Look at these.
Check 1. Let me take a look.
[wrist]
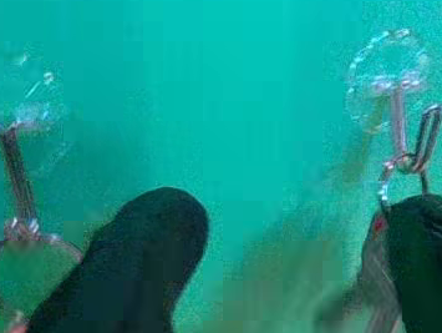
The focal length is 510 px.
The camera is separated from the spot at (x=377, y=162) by 138 millimetres.
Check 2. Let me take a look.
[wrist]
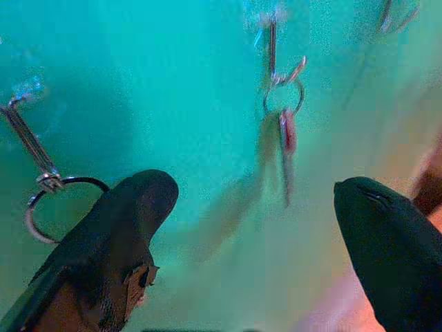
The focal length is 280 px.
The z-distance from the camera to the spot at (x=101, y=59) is 77 millimetres.
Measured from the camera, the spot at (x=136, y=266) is 75 millimetres away.
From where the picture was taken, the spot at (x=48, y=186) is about 78 millimetres away.
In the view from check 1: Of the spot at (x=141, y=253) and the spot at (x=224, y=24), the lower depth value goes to the spot at (x=141, y=253).
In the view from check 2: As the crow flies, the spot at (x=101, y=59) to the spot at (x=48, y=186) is 38 millimetres.
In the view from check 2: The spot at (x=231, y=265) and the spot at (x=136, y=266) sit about 97 millimetres from each other.
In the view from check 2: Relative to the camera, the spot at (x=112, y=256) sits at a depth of 64 millimetres.
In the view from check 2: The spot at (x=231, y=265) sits 163 millimetres from the camera.
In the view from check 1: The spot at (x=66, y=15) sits 95 millimetres from the camera.
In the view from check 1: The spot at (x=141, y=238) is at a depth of 82 millimetres.
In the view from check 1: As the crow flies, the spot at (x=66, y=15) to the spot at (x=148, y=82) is 20 millimetres.
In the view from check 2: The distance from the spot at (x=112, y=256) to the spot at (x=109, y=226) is 7 millimetres.
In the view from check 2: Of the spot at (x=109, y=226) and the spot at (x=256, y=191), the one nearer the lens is the spot at (x=109, y=226).
